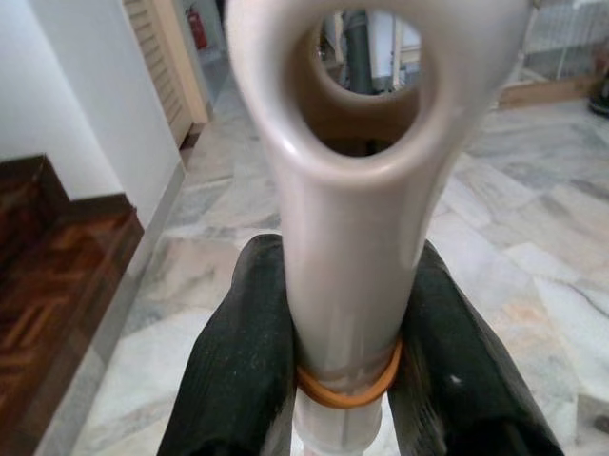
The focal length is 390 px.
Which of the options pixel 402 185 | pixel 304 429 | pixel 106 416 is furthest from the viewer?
pixel 106 416

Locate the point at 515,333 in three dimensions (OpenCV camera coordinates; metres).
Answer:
(0.445, 0.229, 0.826)

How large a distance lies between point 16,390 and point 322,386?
0.93 metres

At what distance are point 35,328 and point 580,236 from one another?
1.35 meters

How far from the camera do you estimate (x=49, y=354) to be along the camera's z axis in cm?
81.8

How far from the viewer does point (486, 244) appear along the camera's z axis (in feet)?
3.37

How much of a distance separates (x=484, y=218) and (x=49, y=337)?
44.78 inches

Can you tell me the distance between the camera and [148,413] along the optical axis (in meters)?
0.84

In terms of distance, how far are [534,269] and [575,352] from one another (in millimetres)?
222

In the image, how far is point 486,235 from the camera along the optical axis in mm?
1052

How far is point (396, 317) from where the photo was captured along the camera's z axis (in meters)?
0.06

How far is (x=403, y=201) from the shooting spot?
61 millimetres

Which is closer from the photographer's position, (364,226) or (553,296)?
(364,226)

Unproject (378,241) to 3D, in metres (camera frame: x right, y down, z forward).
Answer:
(0.012, 0.003, 0.066)

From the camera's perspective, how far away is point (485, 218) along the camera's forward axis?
1.10m

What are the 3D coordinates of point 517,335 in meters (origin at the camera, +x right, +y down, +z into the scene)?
(0.447, 0.232, 0.822)

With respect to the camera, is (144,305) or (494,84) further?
(144,305)

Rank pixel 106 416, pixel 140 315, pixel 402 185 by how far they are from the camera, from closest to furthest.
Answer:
pixel 402 185
pixel 106 416
pixel 140 315

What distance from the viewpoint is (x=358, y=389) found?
68 millimetres

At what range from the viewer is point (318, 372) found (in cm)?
6.9

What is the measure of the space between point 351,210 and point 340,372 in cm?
2.9

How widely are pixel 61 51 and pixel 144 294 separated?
71.0 cm
